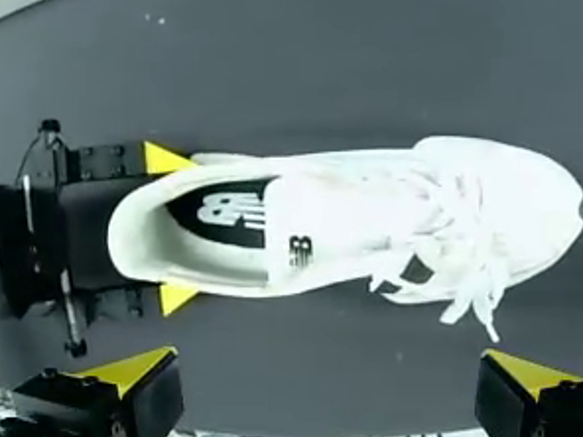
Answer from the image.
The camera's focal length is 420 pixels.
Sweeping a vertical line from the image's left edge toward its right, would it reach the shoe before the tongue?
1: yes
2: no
2
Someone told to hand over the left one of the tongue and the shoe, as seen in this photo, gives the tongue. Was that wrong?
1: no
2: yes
1
